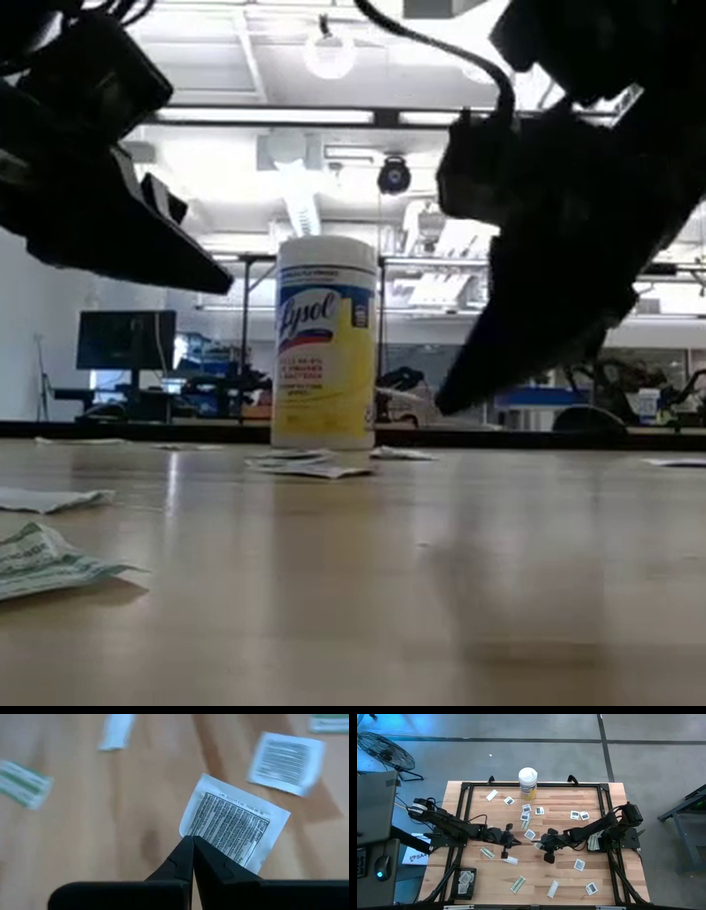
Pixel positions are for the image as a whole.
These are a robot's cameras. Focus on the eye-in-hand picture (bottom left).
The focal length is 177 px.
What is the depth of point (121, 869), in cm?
15.1
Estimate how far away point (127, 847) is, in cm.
15.7
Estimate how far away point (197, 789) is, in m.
0.11
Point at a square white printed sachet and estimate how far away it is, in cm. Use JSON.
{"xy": [235, 824], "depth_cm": 10.5}
